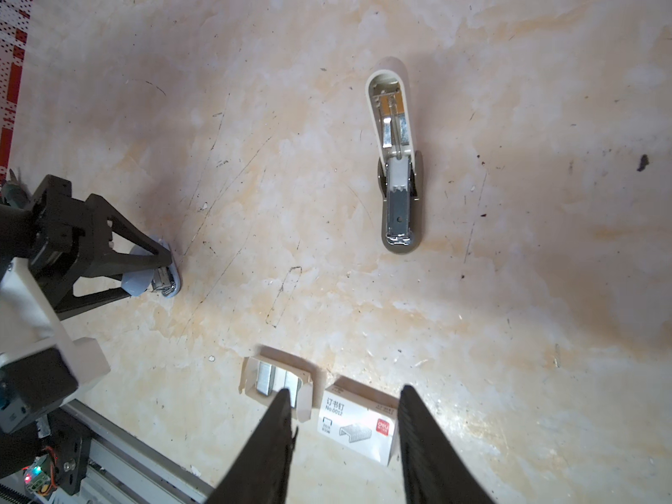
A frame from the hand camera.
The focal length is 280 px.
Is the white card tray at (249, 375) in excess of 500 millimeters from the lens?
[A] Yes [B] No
[B]

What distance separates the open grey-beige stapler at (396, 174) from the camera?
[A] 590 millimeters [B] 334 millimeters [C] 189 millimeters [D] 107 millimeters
[C]

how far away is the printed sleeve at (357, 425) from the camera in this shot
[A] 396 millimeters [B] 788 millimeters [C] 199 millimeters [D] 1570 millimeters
[C]

